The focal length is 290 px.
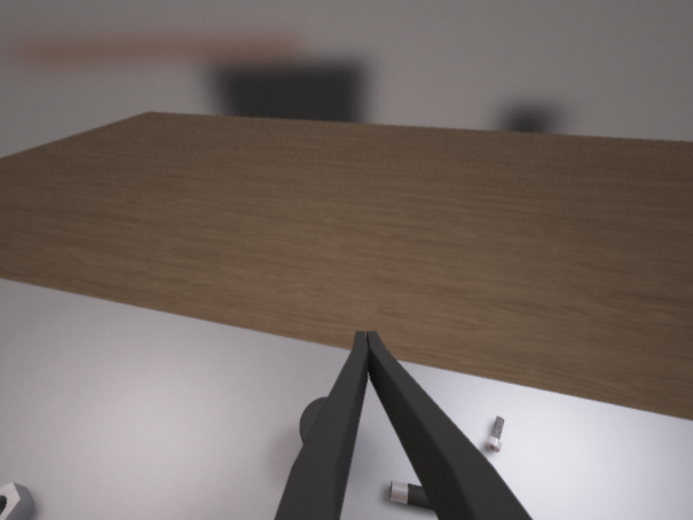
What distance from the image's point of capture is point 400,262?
1.762 metres

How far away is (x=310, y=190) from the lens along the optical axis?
8.264 ft

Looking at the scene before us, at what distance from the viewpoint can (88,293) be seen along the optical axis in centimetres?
157.5

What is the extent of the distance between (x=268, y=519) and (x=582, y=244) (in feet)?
7.753

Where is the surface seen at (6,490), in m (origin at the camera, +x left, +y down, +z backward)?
(0.212, 0.143, -0.179)

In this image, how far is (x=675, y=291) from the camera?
156.6 centimetres

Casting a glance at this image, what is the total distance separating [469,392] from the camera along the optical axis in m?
0.238

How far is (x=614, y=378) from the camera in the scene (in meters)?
1.192

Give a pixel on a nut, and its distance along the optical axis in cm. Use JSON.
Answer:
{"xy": [13, 511], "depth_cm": 17.3}

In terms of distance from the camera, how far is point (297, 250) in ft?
6.116

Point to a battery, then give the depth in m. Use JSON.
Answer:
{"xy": [408, 494], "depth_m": 0.180}

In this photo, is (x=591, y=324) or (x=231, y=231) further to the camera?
(x=231, y=231)

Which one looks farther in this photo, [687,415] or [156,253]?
[156,253]

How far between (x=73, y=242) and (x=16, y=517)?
8.041ft

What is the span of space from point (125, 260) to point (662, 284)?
124.65 inches

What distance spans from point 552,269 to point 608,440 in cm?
181.8

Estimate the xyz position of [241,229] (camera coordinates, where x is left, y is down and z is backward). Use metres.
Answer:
(0.764, -0.227, -2.053)

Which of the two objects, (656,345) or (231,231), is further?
(231,231)

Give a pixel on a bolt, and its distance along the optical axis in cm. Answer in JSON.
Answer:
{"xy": [496, 435], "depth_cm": 20.7}

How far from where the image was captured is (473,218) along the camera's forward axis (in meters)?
2.153
